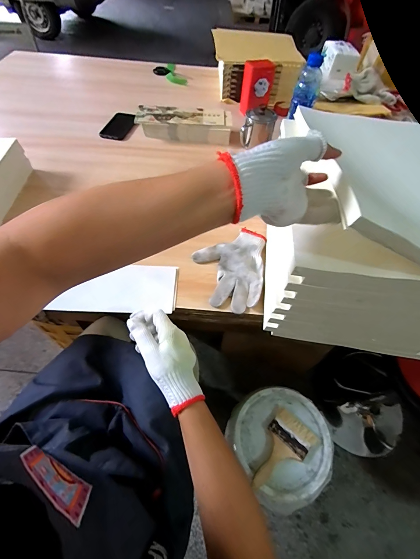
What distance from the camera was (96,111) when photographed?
89.8 cm

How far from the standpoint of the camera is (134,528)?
0.893 ft

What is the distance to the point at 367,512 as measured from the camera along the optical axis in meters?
0.958

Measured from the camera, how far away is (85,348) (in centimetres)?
57.6

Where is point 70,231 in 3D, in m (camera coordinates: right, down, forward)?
(-0.116, -0.040, 0.219)

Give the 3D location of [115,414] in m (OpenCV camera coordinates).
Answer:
(-0.182, 0.261, 0.508)

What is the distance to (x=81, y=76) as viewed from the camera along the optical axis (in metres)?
1.020

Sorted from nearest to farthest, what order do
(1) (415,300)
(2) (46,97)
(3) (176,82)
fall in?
(1) (415,300) → (2) (46,97) → (3) (176,82)

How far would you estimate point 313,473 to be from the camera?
2.091 feet

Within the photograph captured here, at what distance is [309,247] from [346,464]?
115.4 cm

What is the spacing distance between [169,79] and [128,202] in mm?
1084

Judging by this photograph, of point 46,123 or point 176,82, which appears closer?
point 46,123

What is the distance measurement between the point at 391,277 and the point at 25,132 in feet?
3.317

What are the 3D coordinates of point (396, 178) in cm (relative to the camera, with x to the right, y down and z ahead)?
(37.5, -20.3, 53.1)

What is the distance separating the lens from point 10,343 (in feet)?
4.024

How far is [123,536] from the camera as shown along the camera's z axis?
252 mm

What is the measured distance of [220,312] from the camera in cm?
50.0

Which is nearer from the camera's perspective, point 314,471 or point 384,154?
point 384,154

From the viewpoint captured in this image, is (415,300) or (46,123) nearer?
(415,300)

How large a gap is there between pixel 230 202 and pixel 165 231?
0.218 feet

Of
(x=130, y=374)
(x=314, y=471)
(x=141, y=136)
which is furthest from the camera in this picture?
(x=141, y=136)

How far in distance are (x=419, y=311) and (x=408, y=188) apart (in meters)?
0.303

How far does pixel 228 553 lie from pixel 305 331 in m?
0.293
